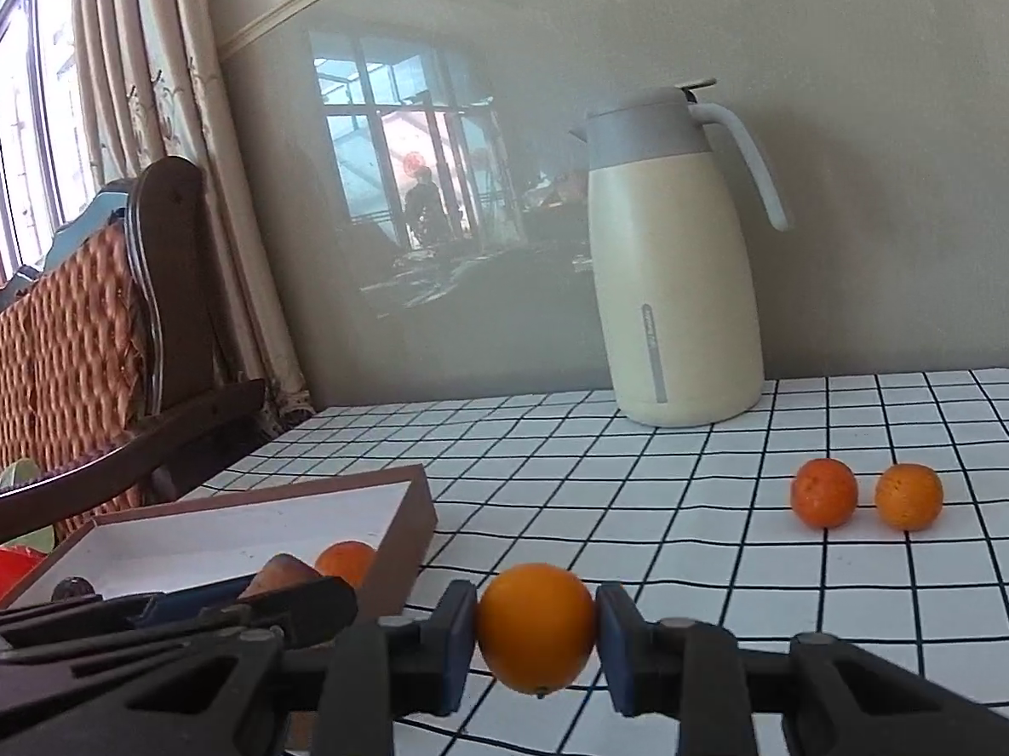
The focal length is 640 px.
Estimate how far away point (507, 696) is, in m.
0.265
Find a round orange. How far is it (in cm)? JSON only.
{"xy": [535, 614], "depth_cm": 12.3}
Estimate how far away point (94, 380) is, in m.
0.739
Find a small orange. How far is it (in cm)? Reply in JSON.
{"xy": [908, 495], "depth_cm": 28.9}
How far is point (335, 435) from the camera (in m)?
0.691
